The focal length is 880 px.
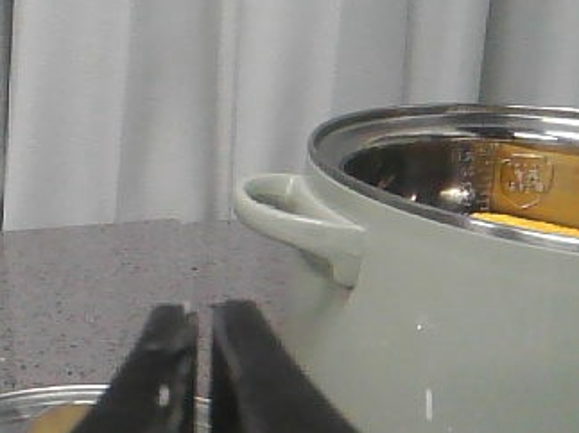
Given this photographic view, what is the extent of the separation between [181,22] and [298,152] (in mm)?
145

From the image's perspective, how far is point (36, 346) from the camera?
0.493m

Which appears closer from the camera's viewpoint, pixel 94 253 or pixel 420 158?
pixel 420 158

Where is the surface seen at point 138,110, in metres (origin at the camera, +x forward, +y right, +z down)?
(0.670, -0.116, -0.082)

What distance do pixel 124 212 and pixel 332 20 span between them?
224 millimetres

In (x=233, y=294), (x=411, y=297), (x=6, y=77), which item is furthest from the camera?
(x=6, y=77)

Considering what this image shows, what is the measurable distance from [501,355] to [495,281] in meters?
0.026

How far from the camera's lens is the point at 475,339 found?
31.8 cm

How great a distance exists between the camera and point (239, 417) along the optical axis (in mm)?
90

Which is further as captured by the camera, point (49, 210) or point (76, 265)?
point (49, 210)

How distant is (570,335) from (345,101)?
1.418ft

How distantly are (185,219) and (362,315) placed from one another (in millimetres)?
395

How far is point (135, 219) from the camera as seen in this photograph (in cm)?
71.0

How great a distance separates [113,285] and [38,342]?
3.57 inches

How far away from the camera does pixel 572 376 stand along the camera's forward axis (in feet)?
1.016

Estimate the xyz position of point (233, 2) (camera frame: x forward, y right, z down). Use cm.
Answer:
(68.8, -4.3, -16.9)

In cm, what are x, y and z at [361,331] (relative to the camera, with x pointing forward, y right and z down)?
(34.9, 2.7, 4.4)

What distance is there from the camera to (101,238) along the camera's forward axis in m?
0.659

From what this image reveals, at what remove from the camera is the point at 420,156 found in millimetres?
494

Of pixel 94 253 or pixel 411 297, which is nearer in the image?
pixel 411 297

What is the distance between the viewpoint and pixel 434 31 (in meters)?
0.750

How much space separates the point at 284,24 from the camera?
68.2cm

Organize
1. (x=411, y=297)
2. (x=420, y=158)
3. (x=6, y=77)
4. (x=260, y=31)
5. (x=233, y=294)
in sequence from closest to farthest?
(x=411, y=297)
(x=420, y=158)
(x=233, y=294)
(x=6, y=77)
(x=260, y=31)
